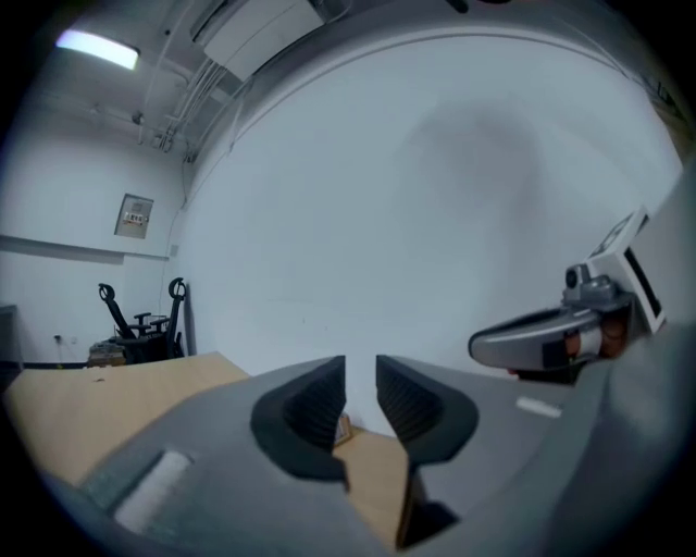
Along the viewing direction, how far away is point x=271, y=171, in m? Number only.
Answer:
0.542
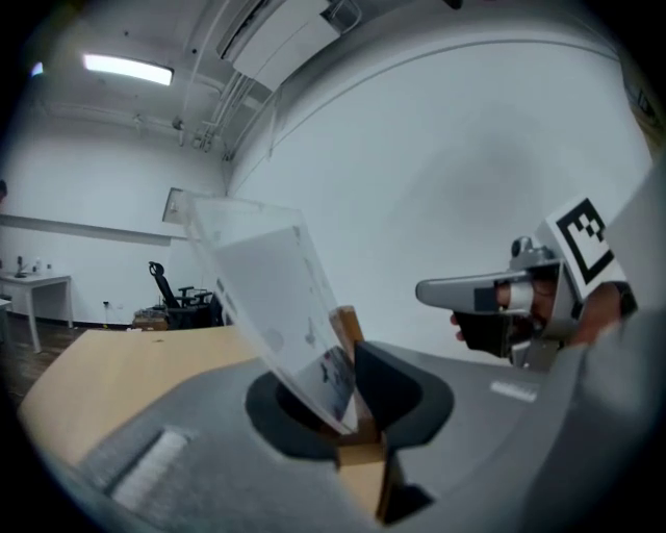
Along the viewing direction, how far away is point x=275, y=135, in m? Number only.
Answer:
1.123
